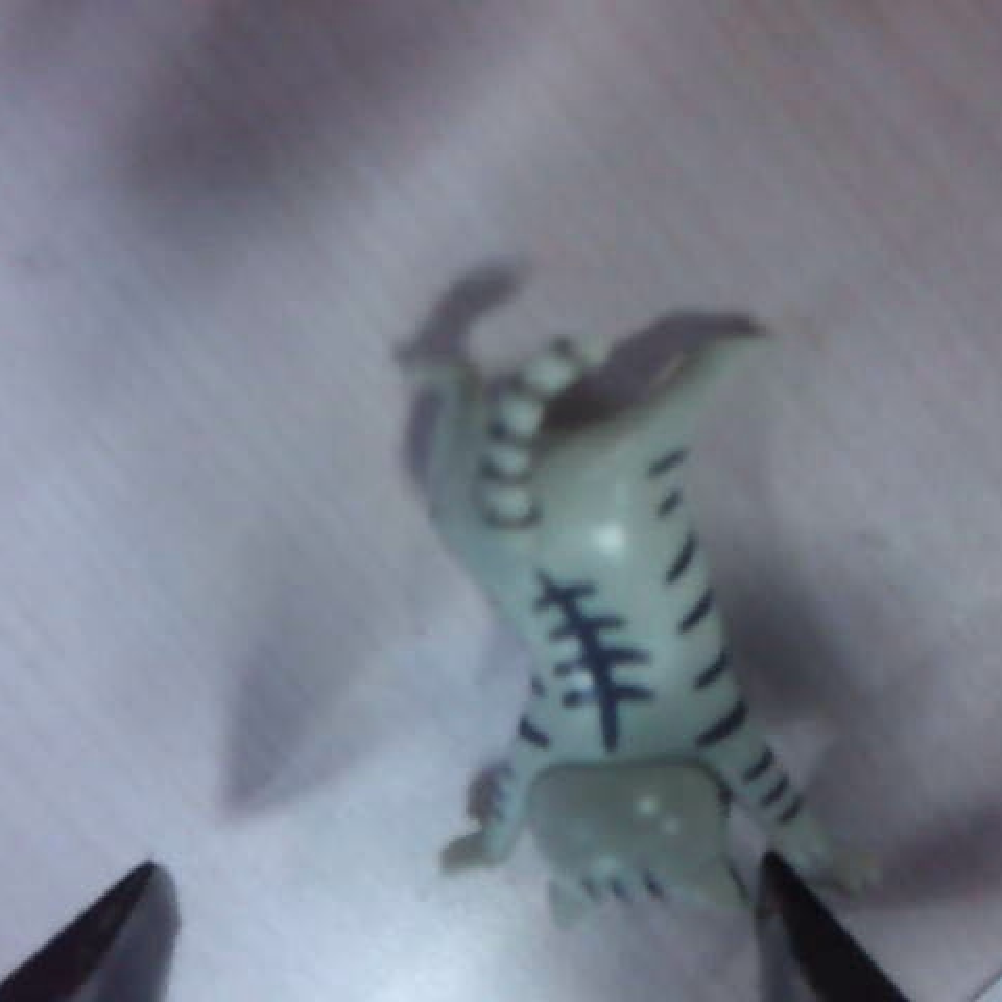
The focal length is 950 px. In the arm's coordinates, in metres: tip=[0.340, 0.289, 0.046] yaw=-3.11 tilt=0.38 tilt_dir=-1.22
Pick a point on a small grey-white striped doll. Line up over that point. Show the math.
Small grey-white striped doll: at (602, 669)
Spot straight below the gripper: (487, 832)
Error right in the picture ≈ 0.013 m
Error up in the picture ≈ 0.024 m
Picture right, in the arm's axes = (cos(yaw), sin(yaw)) = (cos(-3.11), sin(-3.11)) = (-1.000, -0.032)
Picture up, in the arm's axes = (-sin(yaw), cos(yaw)) = (0.032, -1.000)
Move = error right × picture right + error up × picture up = 0.013 × (-1.000, -0.032) + 0.024 × (0.032, -1.000) = (-0.012, -0.024) m
Goal = tip + move = (0.340, 0.289) + (-0.012, -0.024) = (0.328, 0.265) m
Length of the move = √((-0.012)² + (-0.024)²) = 0.027 m
Lined up before moving (within 0.02 m)? 0.027 ≥ 0.02, so no
